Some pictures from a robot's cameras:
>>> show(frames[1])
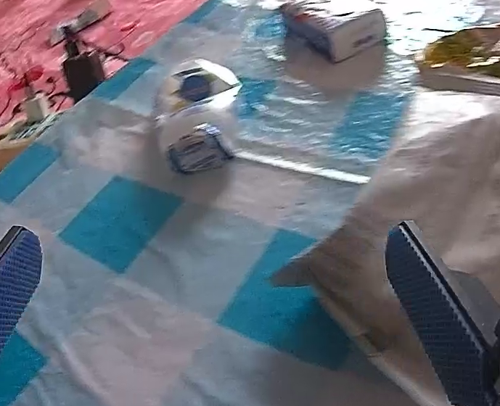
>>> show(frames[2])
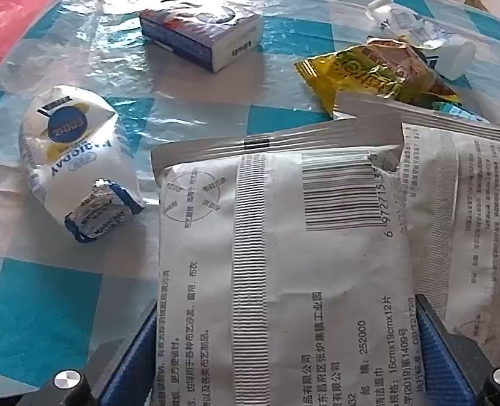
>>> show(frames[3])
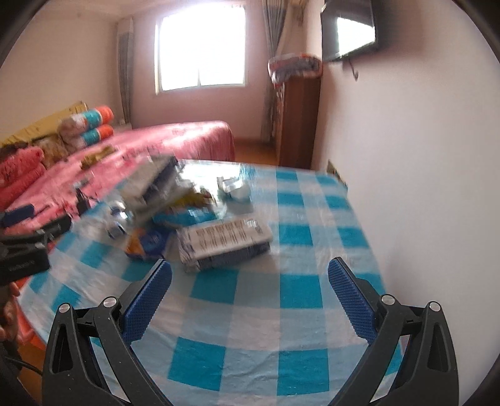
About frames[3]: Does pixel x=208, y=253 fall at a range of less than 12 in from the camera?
yep

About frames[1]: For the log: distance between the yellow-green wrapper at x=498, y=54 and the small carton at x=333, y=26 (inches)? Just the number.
4.5

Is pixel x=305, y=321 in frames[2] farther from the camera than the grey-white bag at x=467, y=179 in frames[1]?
nope

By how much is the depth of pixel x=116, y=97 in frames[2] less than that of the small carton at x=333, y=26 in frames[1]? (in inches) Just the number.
2.6

